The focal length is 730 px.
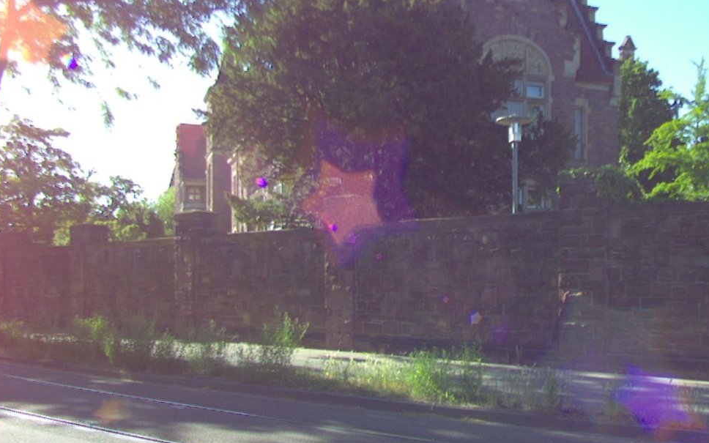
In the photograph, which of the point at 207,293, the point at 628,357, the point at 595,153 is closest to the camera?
the point at 628,357

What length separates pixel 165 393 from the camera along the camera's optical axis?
1013cm

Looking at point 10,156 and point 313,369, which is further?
point 10,156

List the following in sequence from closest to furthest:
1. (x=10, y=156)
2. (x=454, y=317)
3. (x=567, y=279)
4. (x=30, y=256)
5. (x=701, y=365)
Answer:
1. (x=701, y=365)
2. (x=567, y=279)
3. (x=454, y=317)
4. (x=30, y=256)
5. (x=10, y=156)

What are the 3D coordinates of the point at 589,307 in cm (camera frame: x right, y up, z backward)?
(334, -118, -1008)

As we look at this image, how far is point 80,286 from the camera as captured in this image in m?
19.6

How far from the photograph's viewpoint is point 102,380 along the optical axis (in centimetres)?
1170

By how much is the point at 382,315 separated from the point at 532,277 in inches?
120

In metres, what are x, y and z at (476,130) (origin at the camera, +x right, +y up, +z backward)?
(2.95, 2.11, -17.52)

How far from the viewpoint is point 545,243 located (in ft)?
35.2

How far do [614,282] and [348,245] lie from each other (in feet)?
16.4

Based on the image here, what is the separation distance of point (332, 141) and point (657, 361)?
10840mm

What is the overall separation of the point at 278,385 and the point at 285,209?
1503cm

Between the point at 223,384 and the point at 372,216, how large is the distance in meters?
4.76

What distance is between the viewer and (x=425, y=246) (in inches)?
483

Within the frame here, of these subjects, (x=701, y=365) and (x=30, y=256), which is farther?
(x=30, y=256)

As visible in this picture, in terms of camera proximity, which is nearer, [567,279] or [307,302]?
[567,279]

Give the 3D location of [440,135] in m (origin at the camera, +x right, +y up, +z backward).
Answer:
(2.01, 1.92, -16.97)

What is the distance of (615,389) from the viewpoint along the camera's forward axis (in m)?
8.60

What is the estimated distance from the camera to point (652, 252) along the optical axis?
31.6 ft

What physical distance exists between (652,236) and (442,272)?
354 centimetres

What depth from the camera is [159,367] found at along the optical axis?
11.2 m

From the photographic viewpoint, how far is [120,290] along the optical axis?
1850 cm
